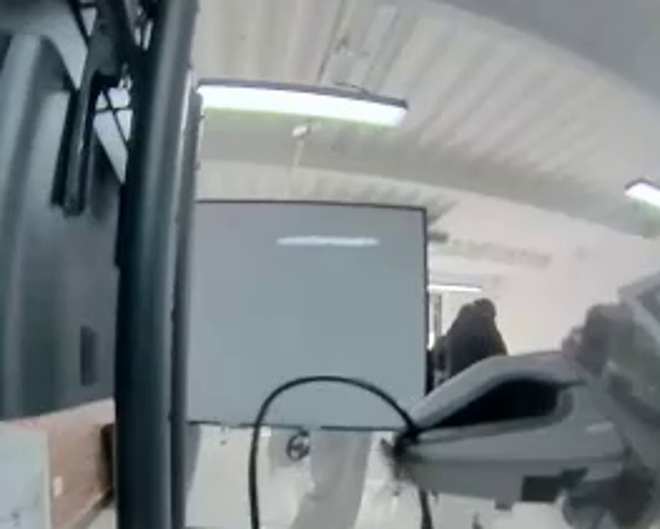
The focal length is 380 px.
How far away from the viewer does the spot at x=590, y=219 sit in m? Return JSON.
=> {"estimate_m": 3.96}
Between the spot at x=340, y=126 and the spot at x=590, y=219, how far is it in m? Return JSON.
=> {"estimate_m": 2.94}
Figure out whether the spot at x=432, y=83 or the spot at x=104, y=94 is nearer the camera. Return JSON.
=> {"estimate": "spot at x=104, y=94"}
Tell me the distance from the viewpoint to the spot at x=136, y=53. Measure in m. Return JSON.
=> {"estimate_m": 0.34}
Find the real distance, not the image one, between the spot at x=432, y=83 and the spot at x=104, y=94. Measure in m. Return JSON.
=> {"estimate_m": 2.59}
